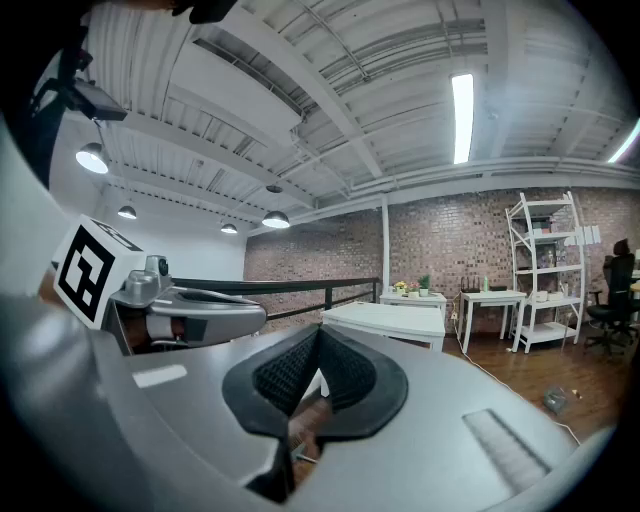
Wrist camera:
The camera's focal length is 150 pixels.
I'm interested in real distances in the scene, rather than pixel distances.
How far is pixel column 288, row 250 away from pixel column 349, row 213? 201.7 cm.
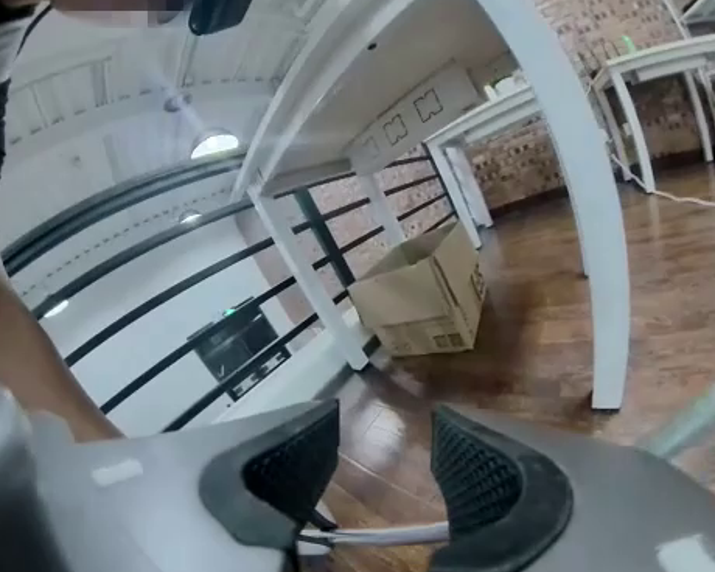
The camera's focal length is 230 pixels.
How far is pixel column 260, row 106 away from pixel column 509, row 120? 354.3 cm.
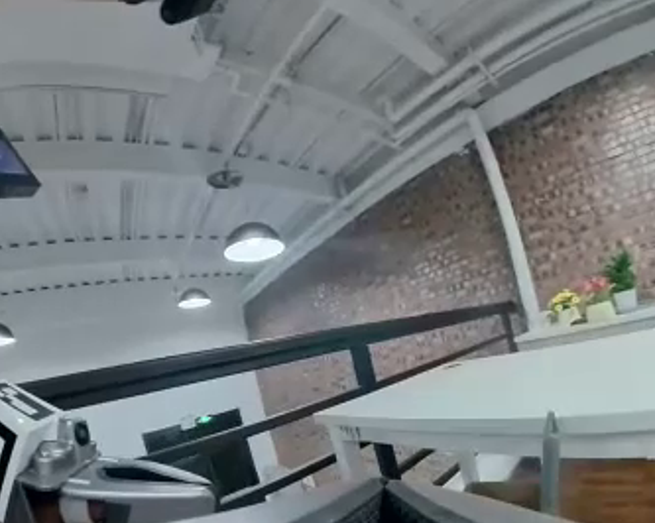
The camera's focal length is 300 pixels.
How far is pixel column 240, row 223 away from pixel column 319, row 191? 138.0 cm.
